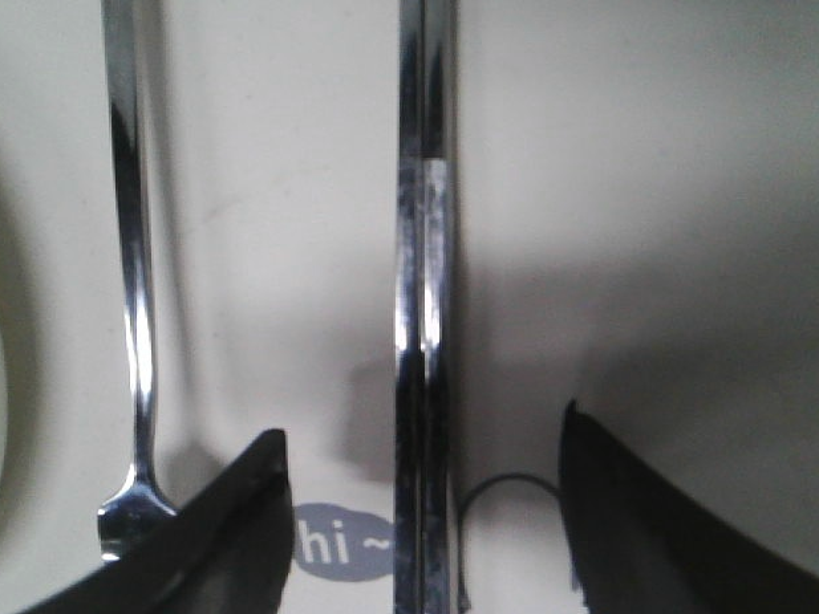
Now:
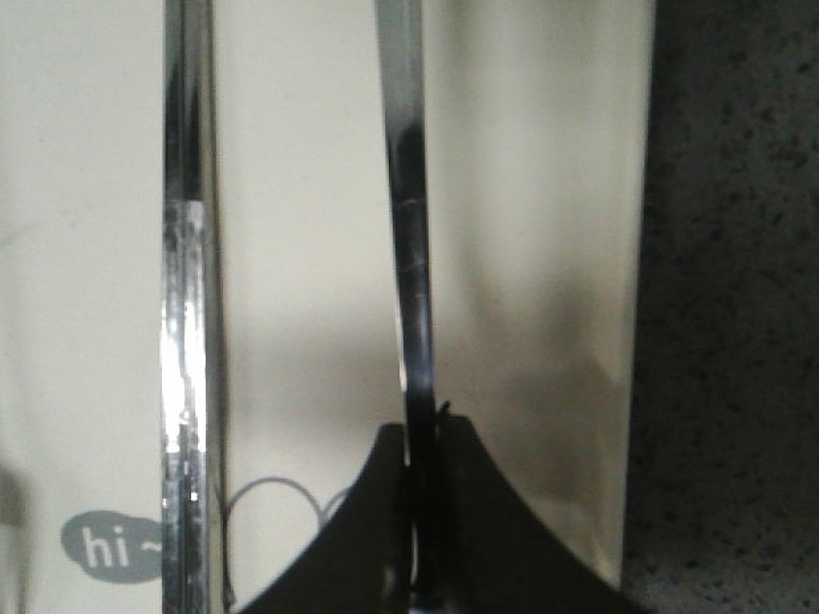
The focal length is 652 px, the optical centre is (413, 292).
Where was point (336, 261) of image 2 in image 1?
[605, 225]
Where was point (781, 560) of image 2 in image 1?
out of view
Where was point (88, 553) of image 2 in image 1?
[304, 548]
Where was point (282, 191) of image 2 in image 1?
[538, 143]
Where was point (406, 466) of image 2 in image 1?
on the gripper
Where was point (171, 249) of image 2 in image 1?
[408, 217]
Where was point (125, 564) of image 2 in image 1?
[345, 561]
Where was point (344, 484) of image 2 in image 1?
hidden
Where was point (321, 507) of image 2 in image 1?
hidden
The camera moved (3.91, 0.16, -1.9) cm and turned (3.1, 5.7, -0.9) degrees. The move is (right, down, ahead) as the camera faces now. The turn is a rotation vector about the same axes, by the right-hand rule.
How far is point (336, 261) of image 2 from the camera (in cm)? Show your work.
Same point in image 1: (605, 225)
Lens distortion: small
Corrected for the turn = (605, 225) rotated by (-3.1, -5.7, 0.9) degrees = (536, 264)
Disparity in x = 536 − 336 = 200 px
Pixels from centre = 536 − 413 = 123 px
Depth = (focal length × move right − pixels from centre × move ahead) / disparity = (652 × 3.91 − 123 × (-1.9)) / 200 = (2549.32 − (-233.7)) / 200 = 2783.02 / 200 = 13.9 cm
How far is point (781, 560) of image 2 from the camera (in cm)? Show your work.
Same point in image 1: out of view, so can't triangulate
Depth by eye ≈ 13.2 cm
